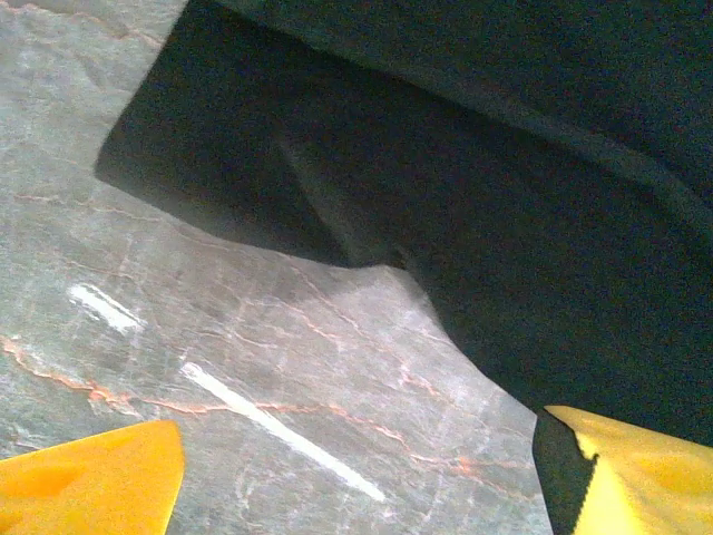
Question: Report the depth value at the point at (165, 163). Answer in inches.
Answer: about 5.9 inches

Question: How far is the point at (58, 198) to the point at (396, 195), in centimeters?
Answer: about 11.9 centimeters

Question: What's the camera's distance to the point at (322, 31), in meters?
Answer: about 0.146 meters

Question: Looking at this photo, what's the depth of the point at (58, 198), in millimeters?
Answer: about 150 millimeters

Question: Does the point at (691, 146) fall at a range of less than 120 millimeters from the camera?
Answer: no

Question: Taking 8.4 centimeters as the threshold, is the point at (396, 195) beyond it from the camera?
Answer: yes

